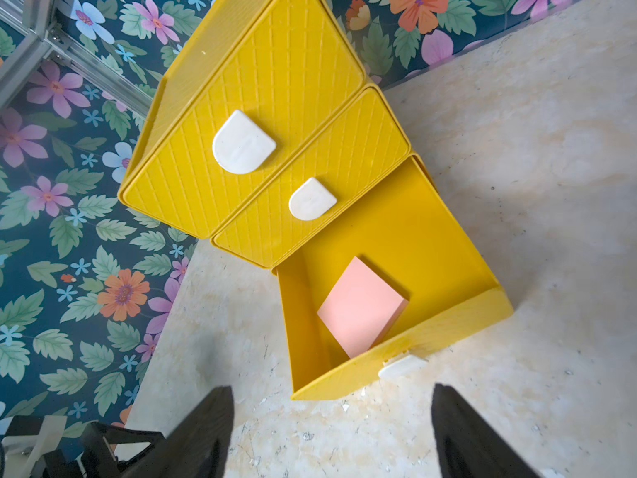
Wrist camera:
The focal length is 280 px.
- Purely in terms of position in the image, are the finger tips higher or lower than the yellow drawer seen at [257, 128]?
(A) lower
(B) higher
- (A)
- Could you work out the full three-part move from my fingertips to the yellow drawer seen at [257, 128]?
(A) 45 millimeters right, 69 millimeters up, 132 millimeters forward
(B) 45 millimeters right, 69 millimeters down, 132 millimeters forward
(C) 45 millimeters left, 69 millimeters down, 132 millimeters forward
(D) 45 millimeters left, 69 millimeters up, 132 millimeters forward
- (D)
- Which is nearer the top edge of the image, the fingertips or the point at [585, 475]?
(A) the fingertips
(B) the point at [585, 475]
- (A)
